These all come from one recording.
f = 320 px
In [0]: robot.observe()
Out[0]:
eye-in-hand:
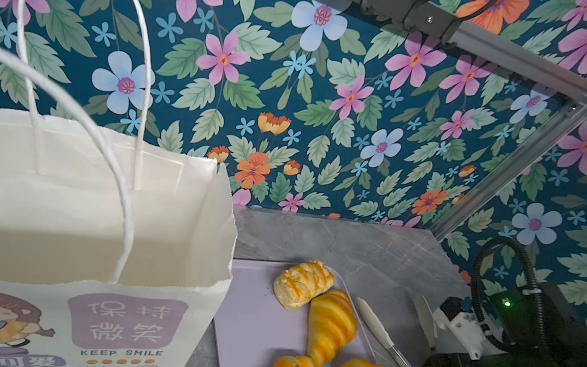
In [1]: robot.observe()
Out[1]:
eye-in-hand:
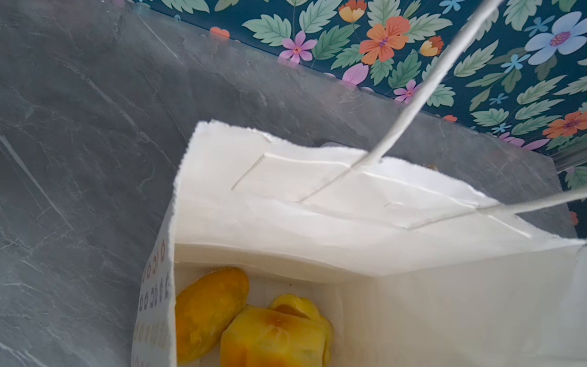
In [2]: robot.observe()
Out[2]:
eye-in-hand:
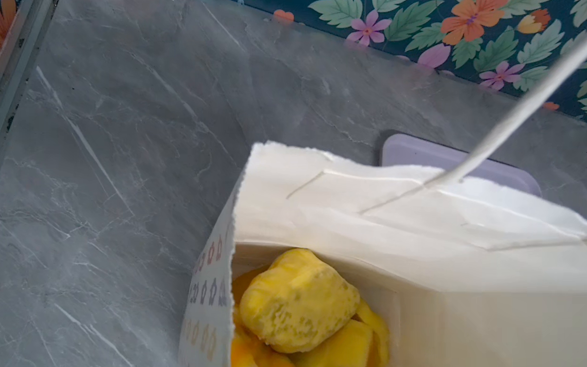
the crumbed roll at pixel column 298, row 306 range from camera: 0.235 meters
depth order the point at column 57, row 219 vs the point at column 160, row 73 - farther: the point at column 160, row 73
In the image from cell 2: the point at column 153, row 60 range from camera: 0.402 meters
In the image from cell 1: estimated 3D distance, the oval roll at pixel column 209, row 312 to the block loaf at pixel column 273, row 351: 0.069 meters
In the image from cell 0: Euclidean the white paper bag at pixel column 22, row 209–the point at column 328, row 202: 0.610 meters
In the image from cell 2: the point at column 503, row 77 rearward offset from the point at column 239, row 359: 0.435 meters
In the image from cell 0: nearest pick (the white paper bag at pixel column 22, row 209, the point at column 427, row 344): the white paper bag at pixel column 22, row 209
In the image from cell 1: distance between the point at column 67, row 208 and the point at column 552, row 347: 0.400 meters
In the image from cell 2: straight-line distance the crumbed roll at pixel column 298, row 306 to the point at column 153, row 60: 0.344 meters
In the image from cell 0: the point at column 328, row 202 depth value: 0.765 meters
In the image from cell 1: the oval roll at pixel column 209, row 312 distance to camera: 0.285 meters
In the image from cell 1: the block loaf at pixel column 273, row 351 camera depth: 0.267 meters
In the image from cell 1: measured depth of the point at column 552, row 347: 0.191 meters
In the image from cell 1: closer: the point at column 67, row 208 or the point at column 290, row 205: the point at column 290, row 205
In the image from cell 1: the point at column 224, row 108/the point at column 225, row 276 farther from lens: the point at column 224, row 108
